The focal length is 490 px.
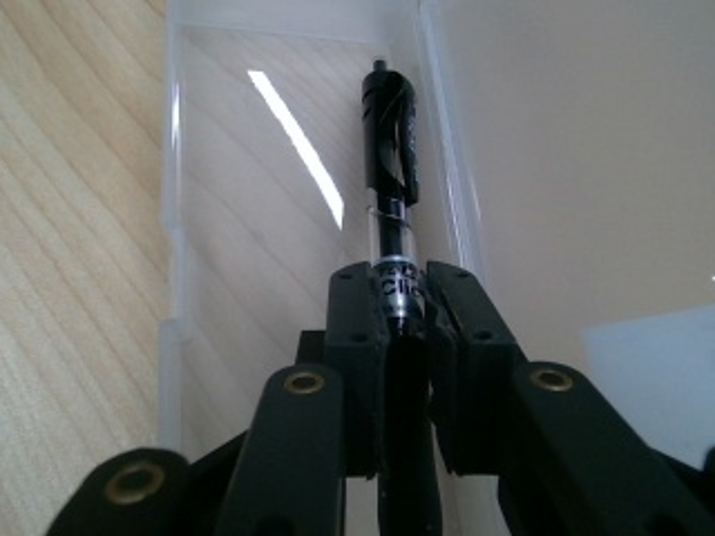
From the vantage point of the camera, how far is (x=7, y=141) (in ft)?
0.405

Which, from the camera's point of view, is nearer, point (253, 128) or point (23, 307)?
point (23, 307)

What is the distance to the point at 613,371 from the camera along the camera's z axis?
0.148 m

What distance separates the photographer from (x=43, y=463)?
0.346ft

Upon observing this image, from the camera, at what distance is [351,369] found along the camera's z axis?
0.073 metres

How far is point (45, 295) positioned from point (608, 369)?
6.16 inches

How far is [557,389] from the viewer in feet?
0.219

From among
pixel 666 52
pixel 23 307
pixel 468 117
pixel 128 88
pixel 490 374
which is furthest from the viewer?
pixel 666 52

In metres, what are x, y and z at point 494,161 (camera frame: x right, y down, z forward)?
(0.046, -0.035, 0.161)

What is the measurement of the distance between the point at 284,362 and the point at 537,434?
3.00 inches

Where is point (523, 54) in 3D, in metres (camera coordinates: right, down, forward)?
(0.062, -0.079, 0.179)

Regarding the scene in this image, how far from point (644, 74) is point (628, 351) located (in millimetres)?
116

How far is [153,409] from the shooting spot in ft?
0.373

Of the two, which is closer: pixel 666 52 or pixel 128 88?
pixel 128 88

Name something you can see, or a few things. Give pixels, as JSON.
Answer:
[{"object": "clear plastic case", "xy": [255, 168]}]

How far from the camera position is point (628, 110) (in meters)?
0.184

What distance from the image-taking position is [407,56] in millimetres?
164
